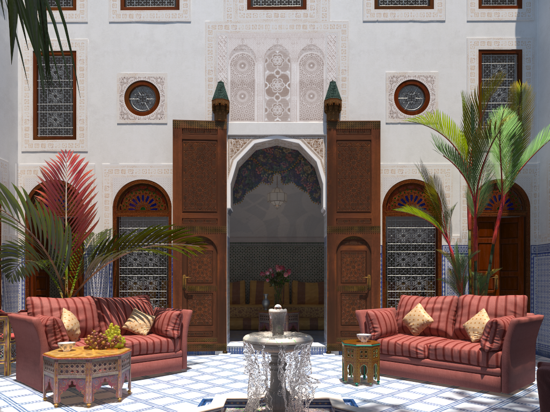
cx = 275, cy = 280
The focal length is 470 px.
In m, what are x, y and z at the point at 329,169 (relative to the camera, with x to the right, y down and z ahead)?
(0.59, -1.19, 5.06)

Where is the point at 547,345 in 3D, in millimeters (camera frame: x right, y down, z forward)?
(2844, 686, 4919)

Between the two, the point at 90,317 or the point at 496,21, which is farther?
the point at 496,21

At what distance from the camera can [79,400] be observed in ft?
10.5

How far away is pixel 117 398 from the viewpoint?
3251 millimetres

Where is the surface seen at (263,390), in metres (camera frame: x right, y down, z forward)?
(-0.06, 0.62, 2.63)

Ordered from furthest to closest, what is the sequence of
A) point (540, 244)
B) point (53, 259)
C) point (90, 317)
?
point (53, 259) → point (540, 244) → point (90, 317)

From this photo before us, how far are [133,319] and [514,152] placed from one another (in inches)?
145

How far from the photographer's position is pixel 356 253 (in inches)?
200

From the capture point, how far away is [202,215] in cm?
504

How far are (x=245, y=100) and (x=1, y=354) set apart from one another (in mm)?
3467

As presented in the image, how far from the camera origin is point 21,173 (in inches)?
202

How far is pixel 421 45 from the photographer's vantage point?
512 centimetres

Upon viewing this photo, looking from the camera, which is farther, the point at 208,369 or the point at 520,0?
the point at 520,0

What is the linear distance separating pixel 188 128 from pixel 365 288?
8.40 feet

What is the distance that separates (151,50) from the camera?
5.14 metres

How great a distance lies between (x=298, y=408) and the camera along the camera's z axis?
2604mm

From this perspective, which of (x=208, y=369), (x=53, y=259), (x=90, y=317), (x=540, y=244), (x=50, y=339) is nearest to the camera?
(x=50, y=339)

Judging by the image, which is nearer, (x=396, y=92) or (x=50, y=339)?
(x=50, y=339)

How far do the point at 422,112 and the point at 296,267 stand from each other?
3106 millimetres

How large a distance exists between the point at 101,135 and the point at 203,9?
1772mm

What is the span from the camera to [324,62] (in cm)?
512

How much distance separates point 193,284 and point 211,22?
2859mm
